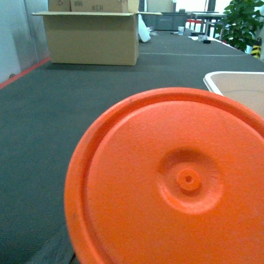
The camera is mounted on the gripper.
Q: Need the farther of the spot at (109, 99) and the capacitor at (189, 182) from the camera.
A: The spot at (109, 99) lies farther out.
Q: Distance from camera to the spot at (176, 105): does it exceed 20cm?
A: No
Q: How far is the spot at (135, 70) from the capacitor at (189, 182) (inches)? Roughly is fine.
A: 43in or so.
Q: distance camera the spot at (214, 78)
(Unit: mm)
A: About 506mm.
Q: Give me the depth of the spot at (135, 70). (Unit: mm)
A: Looks like 1119mm.
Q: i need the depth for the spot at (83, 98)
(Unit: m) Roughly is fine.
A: It's 0.79m away.
